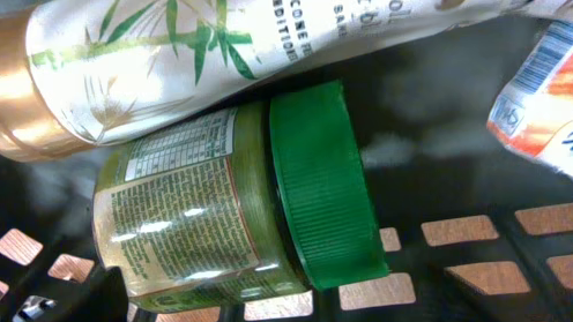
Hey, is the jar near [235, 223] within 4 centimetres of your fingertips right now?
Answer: Yes
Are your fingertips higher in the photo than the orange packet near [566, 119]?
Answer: No
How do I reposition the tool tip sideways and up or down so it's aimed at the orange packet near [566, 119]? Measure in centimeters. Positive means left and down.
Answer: [-9.8, -2.8]
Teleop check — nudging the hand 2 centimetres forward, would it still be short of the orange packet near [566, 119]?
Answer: Yes
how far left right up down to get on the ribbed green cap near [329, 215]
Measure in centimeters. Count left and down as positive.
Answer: [-1.5, -1.5]
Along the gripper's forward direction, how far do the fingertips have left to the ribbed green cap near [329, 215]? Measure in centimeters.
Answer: 1.0
